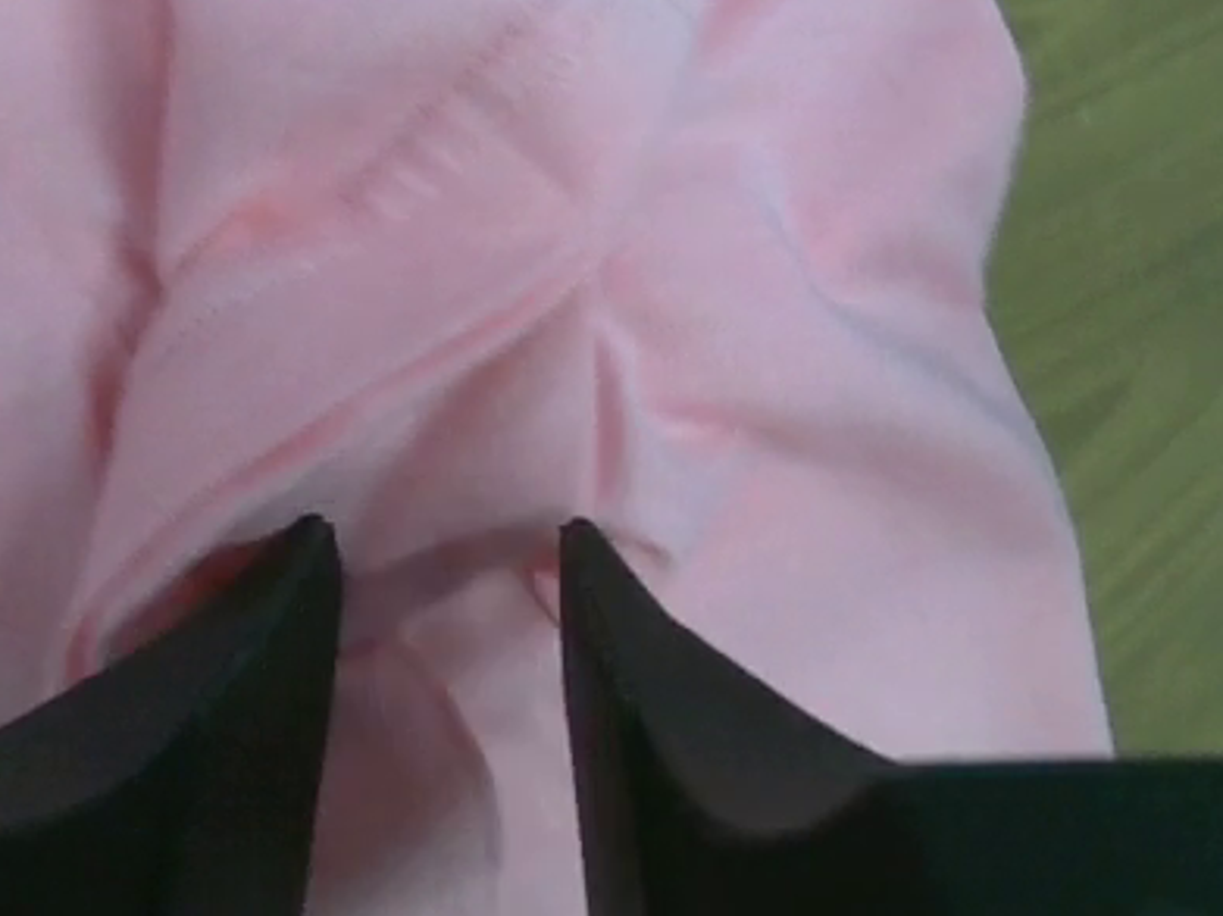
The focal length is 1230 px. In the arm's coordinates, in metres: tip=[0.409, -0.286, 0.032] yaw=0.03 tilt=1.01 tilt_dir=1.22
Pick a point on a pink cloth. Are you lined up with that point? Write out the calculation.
Pink cloth: at (114, 98)
Going straight down, the gripper lands at: (441, 528)
Gap right in the image ~ -0.038 m
Gap up in the image ~ 0.049 m
Image right, in the arm's axes = (cos(yaw), sin(yaw)) = (cos(0.03), sin(0.03)) = (1.000, 0.030)
Image up, in the arm's axes = (-sin(yaw), cos(yaw)) = (-0.030, 1.000)
Move = gap right * image right + gap up * image up = -0.038 * (1.000, 0.030) + 0.049 * (-0.030, 1.000) = (-0.039, 0.048) m
Goal = tip + move = (0.409, -0.286) + (-0.039, 0.048) = (0.370, -0.238) m
Length of the move = sqrt((-0.039)**2 + 0.048**2) = 0.062 m
Lined up (within 0.02 m)? 0.062 >= 0.02, so no
